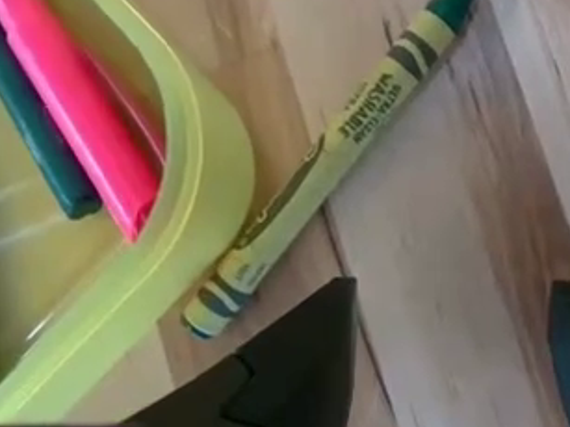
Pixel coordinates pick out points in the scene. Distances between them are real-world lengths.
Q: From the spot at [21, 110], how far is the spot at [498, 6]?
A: 10.3 centimeters
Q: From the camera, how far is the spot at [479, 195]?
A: 11.4 centimeters
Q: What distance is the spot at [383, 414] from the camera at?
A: 11.8 centimeters
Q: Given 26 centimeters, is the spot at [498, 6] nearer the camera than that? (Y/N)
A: Y
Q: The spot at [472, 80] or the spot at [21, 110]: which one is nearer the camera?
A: the spot at [472, 80]
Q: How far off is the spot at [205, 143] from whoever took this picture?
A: 11.6 centimeters
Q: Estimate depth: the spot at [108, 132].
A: 13.2 centimeters
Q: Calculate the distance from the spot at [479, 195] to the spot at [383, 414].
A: 4.7 centimeters
